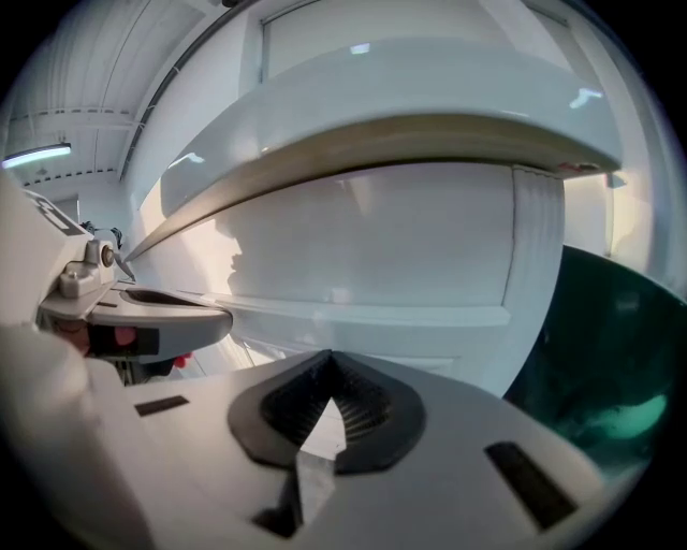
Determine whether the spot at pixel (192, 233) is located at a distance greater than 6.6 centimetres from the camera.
yes
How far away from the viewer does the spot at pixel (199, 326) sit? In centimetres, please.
It's roughly 9.5 centimetres from the lens.
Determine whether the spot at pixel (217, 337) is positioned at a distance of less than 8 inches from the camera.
yes
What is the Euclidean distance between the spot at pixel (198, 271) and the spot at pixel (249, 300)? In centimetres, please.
About 9.2 centimetres.
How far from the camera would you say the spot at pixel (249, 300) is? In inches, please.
Somewhere near 5.2 inches.
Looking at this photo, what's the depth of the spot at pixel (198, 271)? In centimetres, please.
Estimated at 15.3 centimetres.
